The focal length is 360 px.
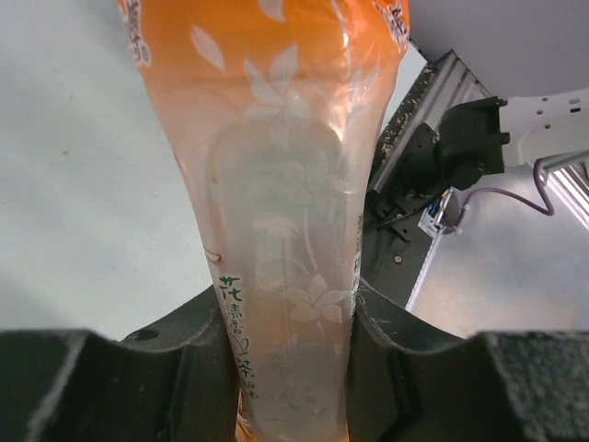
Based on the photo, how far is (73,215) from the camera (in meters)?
0.319

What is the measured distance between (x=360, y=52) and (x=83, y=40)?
0.406m

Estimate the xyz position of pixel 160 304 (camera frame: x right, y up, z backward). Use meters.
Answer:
(-0.128, -0.075, -0.334)

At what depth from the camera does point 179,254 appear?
35.4 centimetres

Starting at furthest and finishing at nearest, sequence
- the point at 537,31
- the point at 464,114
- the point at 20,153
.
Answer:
1. the point at 537,31
2. the point at 464,114
3. the point at 20,153

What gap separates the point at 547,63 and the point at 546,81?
0.107 ft

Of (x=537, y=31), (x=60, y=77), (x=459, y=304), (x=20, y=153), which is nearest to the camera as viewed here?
(x=20, y=153)

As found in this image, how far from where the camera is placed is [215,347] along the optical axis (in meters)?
0.077

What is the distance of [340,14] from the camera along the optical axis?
2.45 inches

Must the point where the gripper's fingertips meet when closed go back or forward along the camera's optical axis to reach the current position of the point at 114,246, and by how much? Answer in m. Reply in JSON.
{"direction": "forward", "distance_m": 0.180}

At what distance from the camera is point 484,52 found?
0.646m

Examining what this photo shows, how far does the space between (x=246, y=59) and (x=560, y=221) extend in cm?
81.6

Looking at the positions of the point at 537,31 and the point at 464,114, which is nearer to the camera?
the point at 464,114

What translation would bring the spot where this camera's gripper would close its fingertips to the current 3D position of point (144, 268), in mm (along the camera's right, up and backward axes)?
(-142, -24, -187)

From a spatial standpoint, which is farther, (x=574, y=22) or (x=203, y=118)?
(x=574, y=22)

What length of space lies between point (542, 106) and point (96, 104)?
1.492 ft

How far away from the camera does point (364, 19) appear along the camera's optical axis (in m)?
0.065

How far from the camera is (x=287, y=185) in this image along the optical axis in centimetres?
7.6

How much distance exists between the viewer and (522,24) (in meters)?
0.587

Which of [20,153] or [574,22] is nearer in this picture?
[20,153]

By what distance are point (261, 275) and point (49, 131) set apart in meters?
0.341

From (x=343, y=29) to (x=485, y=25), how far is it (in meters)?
0.704

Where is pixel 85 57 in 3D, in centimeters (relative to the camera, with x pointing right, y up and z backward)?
(-21.4, 16.8, -35.9)

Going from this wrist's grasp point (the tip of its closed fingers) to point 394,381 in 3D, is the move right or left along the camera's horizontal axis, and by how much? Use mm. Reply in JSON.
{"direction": "right", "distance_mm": 17}

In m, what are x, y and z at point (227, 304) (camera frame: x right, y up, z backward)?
(-0.018, -0.020, -0.090)

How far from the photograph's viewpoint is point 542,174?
2.313ft

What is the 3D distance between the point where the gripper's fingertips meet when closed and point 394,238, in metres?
0.357
